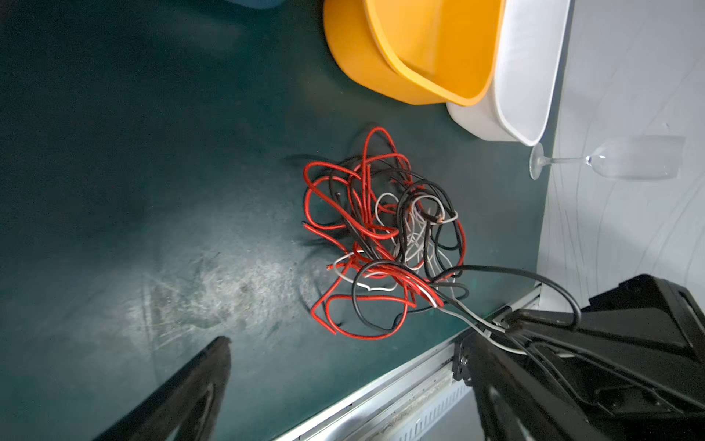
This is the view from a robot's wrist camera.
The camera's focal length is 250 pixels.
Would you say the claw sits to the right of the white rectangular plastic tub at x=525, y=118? No.
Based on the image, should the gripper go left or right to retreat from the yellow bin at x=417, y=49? Left.
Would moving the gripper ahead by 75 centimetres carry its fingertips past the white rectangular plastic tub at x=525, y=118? Yes.
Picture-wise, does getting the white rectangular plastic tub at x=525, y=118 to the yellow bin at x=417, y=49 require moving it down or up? Up.
